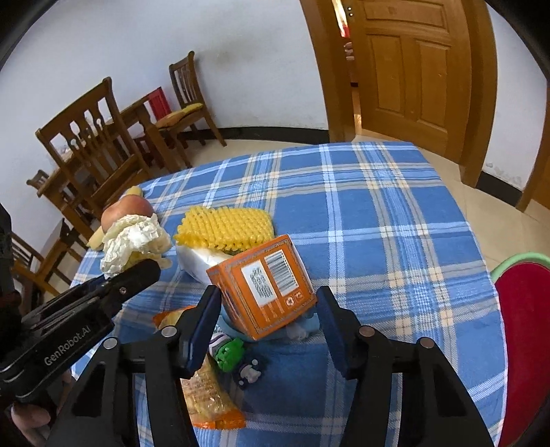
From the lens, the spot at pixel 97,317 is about 7.3 cm away.
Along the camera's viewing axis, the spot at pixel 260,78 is 113.2 cm out.
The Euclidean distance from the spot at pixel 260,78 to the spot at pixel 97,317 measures 151.4 cm.
